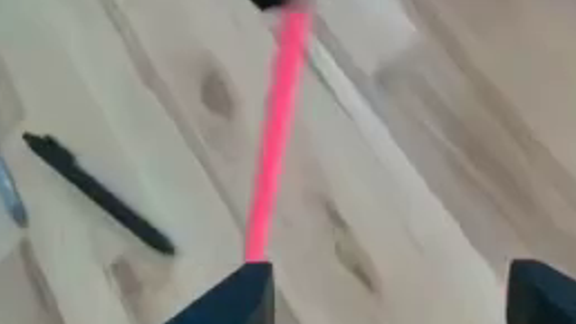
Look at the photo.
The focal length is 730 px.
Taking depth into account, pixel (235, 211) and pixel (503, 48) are 161 millimeters apart.
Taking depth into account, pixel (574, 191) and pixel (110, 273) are 258 millimeters apart.
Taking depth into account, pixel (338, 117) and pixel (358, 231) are 60 millimeters apart.
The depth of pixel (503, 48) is 337 millimeters.
